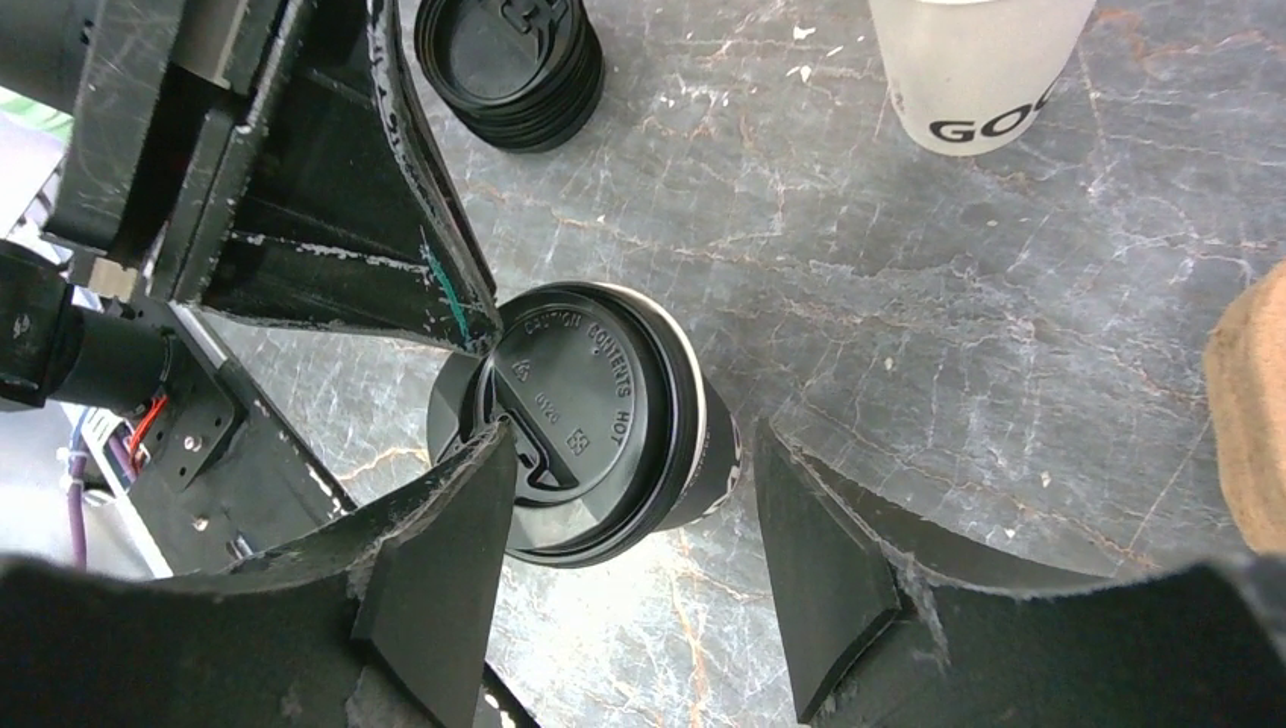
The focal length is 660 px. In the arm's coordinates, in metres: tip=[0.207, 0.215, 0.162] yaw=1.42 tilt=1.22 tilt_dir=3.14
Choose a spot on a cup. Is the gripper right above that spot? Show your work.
Cup: pixel (975, 53)
Where the gripper would land: (695, 468)
Gap right in the picture ≈ 0.095 m
Gap up in the picture ≈ 0.138 m
Picture right, in the arm's axes = (cos(yaw), sin(yaw)) = (cos(1.42), sin(1.42)) = (0.150, 0.989)
Picture up, in the arm's axes = (-sin(yaw), cos(yaw)) = (-0.989, 0.150)
Move = gap right · picture right + gap up · picture up = 0.095 · (0.150, 0.989) + 0.138 · (-0.989, 0.150) = (-0.122, 0.115) m
Goal = tip + move = (0.207, 0.215) + (-0.122, 0.115) = (0.085, 0.330) m
Distance to move = √((-0.122)² + 0.115²) = 0.168 m
Lined up (within 0.02 m)? 0.168 ≥ 0.02, so no
